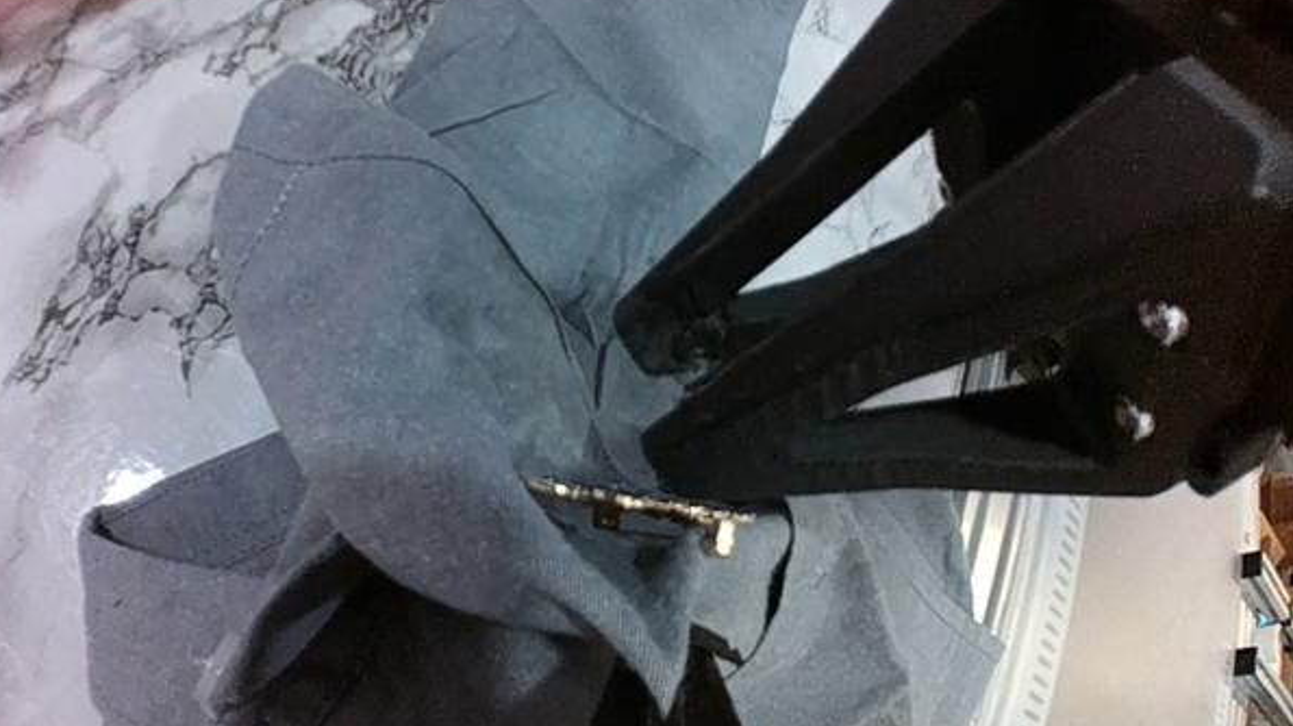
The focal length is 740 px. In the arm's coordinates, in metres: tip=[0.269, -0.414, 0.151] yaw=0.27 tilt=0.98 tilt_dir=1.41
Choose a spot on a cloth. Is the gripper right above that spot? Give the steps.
Cloth: pixel (318, 585)
Spot straight below the gripper: (665, 670)
Gap right in the picture ≈ -0.040 m
Gap up in the picture ≈ 0.008 m
Picture right, in the arm's axes = (cos(yaw), sin(yaw)) = (cos(0.27), sin(0.27)) = (0.964, 0.267)
Picture up, in the arm's axes = (-sin(yaw), cos(yaw)) = (-0.267, 0.964)
Move = gap right × picture right + gap up × picture up = -0.040 × (0.964, 0.267) + 0.008 × (-0.267, 0.964) = (-0.041, -0.003) m
Goal = tip + move = (0.269, -0.414) + (-0.041, -0.003) = (0.228, -0.417) m
Length of the move = √((-0.041)² + (-0.003)²) = 0.041 m
Lined up (within 0.02 m)? 0.041 ≥ 0.02, so no
